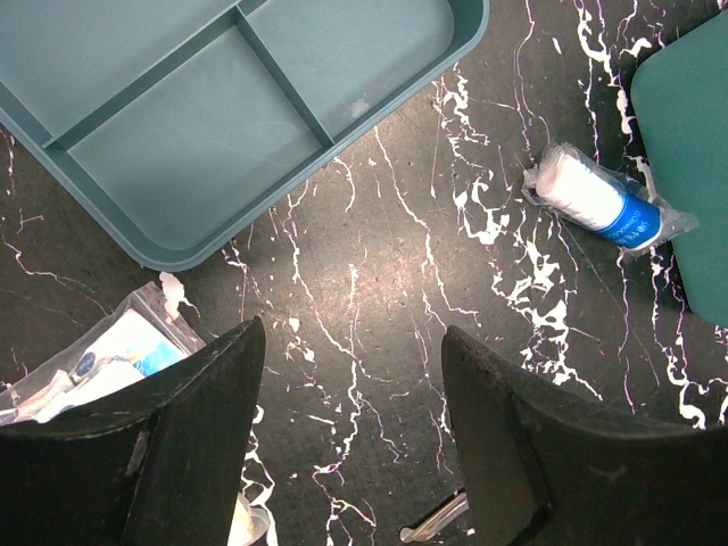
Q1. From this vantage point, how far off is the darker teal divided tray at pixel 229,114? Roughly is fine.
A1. 22 cm

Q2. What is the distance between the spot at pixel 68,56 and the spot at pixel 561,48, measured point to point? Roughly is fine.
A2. 26 cm

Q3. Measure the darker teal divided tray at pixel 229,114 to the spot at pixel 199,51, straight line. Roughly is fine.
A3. 3 cm

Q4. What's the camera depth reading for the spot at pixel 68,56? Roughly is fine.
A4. 20 cm

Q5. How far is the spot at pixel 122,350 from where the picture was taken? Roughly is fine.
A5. 23 cm

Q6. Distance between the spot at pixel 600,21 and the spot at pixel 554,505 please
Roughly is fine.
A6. 30 cm

